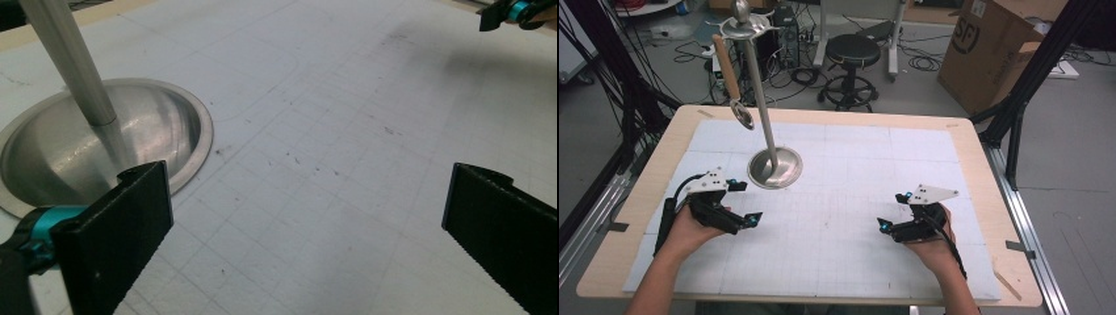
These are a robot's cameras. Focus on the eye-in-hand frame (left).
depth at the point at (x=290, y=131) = 9 inches
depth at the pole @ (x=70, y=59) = 6 inches
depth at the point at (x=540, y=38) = 17 inches
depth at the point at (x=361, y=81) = 12 inches
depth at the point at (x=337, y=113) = 10 inches
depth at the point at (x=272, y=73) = 11 inches
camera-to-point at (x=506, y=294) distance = 6 inches
